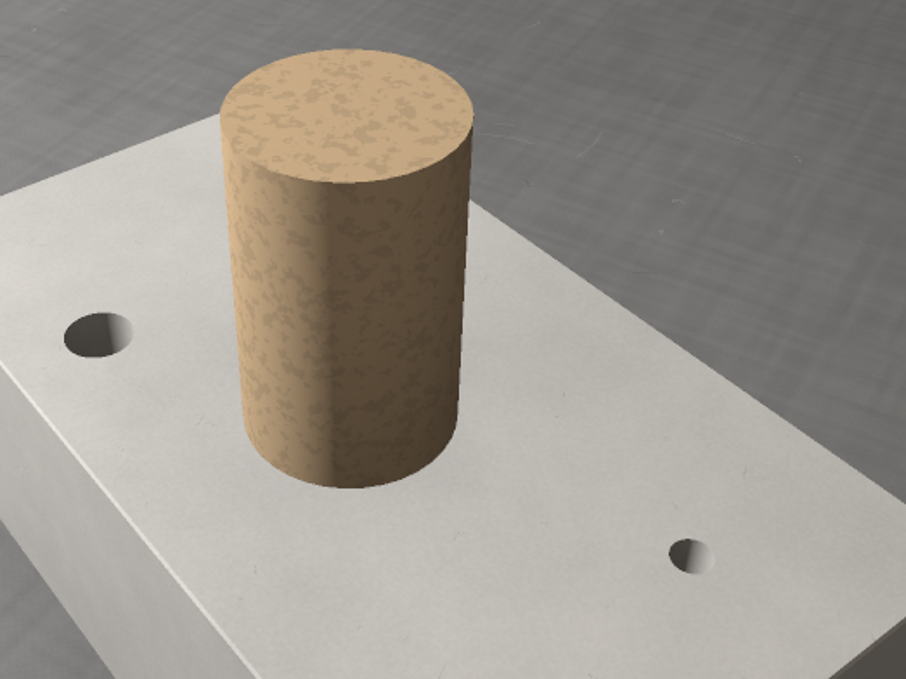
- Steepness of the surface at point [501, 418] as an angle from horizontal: 0°
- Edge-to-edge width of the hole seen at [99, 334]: 1.3 cm
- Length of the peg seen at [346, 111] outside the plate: 6.1 cm
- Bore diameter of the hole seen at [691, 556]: 0.7 cm
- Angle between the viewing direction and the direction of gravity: 49°
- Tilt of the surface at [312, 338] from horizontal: 90°
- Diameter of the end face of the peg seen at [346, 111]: 3.8 cm
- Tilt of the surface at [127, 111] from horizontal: 0°
